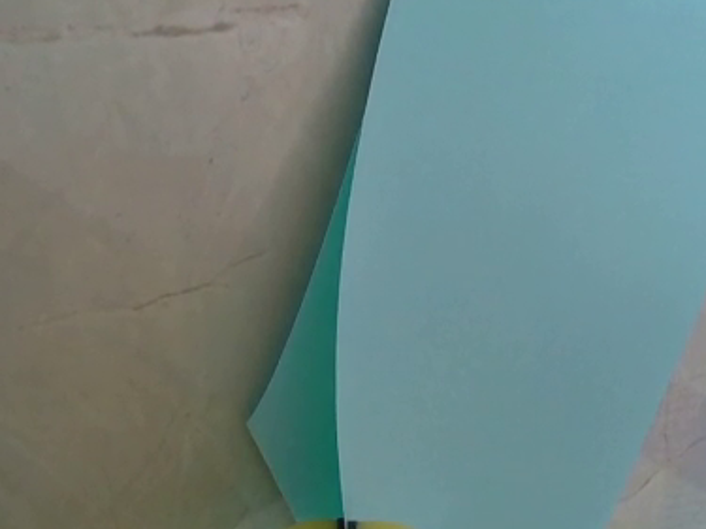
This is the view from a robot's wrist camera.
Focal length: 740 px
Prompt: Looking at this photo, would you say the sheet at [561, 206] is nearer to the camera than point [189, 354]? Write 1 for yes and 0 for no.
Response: 0

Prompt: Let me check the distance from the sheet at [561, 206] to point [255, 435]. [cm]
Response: 6.1 centimetres

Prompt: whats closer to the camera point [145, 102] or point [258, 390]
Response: Point [145, 102]

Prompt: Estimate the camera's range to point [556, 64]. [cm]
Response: 10.5 centimetres

